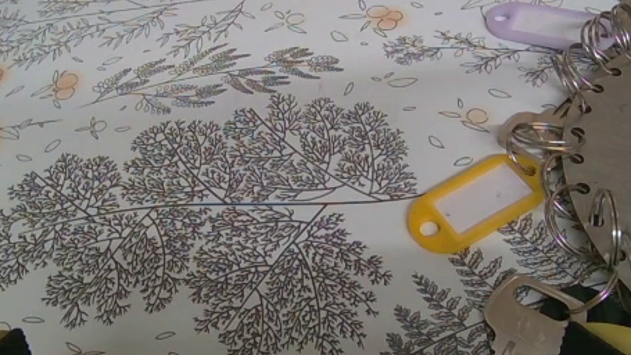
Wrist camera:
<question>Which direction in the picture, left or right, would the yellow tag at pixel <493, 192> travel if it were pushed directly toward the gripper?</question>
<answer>left</answer>
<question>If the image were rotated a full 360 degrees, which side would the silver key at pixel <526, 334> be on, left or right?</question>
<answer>right</answer>
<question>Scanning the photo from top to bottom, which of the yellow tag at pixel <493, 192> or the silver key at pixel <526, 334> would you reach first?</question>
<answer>the yellow tag</answer>
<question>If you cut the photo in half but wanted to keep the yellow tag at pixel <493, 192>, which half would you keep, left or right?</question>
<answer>right</answer>
